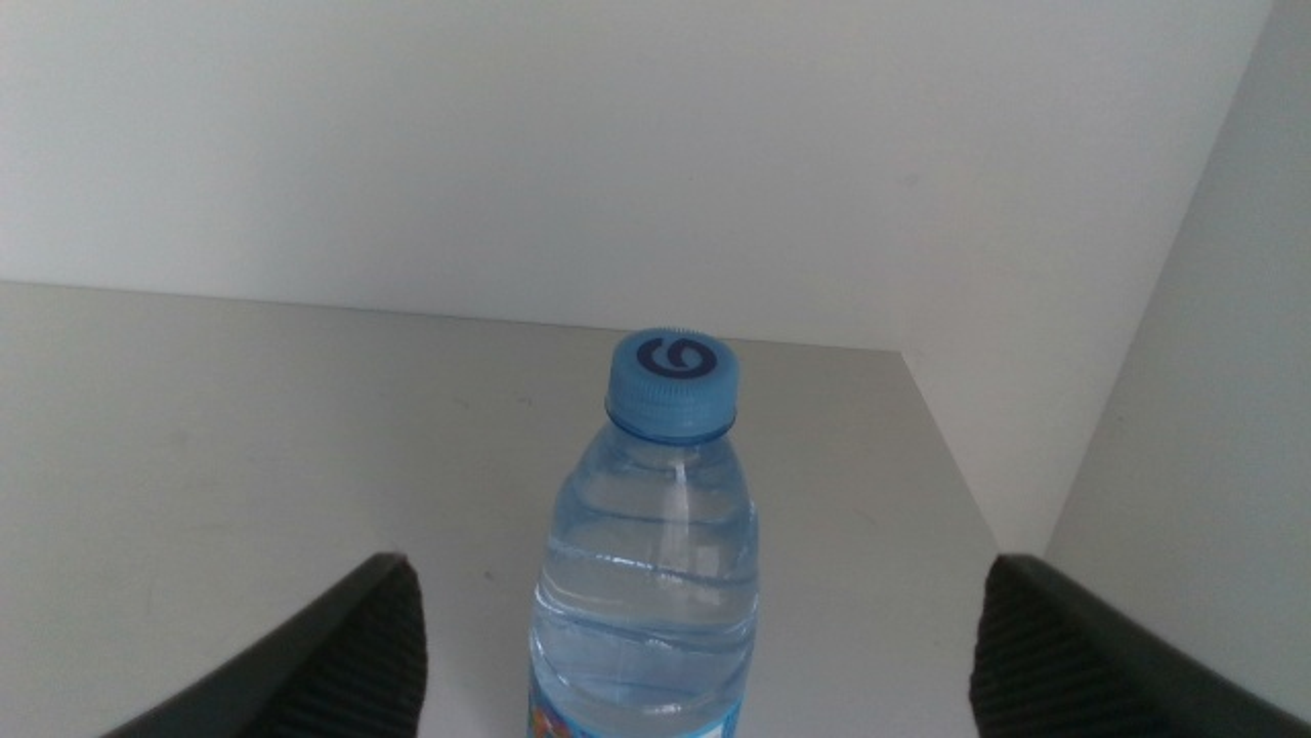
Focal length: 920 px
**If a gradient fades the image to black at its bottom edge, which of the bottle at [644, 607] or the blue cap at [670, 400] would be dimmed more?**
The bottle.

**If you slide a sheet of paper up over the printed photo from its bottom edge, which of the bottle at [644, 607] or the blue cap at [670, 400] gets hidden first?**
The bottle.

